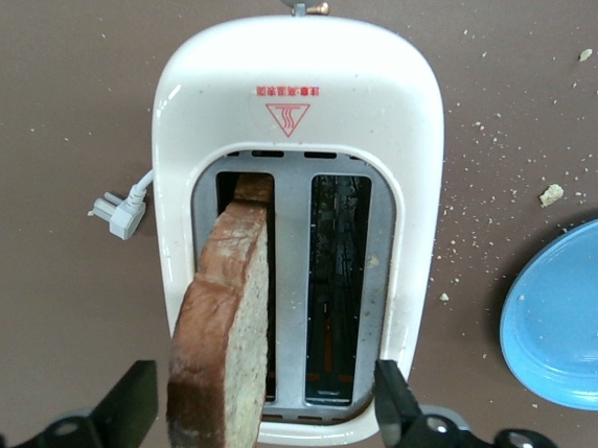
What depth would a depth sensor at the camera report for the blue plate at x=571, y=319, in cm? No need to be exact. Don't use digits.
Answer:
Thirty-seven centimetres.
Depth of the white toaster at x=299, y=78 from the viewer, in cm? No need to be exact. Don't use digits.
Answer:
Fifteen centimetres.
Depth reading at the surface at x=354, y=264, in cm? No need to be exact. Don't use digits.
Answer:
Nineteen centimetres.
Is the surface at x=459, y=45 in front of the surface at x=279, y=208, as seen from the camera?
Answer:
Nope.
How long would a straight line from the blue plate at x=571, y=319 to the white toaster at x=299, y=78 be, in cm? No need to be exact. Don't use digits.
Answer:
Thirty-five centimetres.
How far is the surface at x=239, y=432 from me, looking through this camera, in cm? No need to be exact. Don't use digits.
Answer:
Fifteen centimetres.
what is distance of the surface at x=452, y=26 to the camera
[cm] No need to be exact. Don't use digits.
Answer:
Twenty-nine centimetres.
